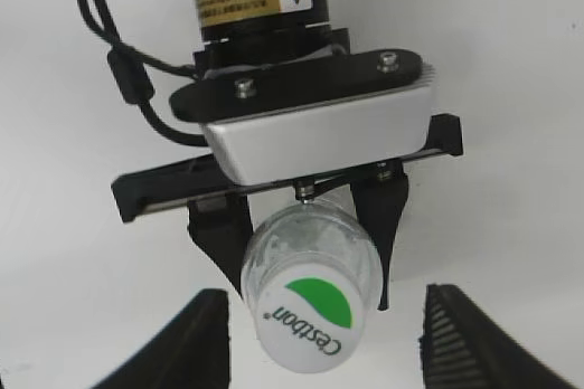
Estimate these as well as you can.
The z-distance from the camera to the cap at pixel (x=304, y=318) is 16.0 cm.
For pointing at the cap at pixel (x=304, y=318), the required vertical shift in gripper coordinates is down.
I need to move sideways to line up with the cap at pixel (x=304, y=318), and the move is 0.7 cm to the left.
